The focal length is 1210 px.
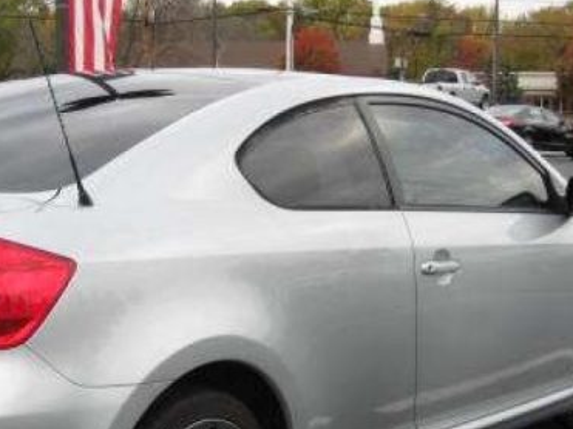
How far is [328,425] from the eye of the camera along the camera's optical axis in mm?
3667

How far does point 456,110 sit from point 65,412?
2.26m

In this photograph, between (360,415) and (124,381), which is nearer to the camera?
(124,381)

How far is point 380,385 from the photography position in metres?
3.85

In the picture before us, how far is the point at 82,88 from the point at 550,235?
1.87 metres

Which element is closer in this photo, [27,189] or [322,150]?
[27,189]

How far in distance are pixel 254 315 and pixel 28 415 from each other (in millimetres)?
791

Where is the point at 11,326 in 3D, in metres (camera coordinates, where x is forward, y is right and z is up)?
(2.87, -0.66, -0.27)

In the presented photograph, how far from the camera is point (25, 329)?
2.87 m

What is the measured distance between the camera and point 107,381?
117 inches

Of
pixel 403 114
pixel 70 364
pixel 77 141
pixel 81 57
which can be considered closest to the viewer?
pixel 70 364

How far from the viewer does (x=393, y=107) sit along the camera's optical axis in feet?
14.2

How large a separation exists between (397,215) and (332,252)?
0.42 meters

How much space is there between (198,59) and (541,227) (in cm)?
7559

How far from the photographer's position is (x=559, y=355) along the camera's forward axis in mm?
4747

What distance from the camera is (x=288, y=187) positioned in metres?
3.74

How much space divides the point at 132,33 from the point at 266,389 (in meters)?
44.0

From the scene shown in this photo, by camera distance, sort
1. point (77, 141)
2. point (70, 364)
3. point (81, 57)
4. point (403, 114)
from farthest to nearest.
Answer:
point (81, 57) > point (403, 114) > point (77, 141) > point (70, 364)

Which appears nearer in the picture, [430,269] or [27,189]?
[27,189]

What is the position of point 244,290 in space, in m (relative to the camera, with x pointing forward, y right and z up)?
(3.38, -0.12, -0.21)

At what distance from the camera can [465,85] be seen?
161ft

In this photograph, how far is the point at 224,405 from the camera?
331cm

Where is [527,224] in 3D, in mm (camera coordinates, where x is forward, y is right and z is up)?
(4640, 899, -41)
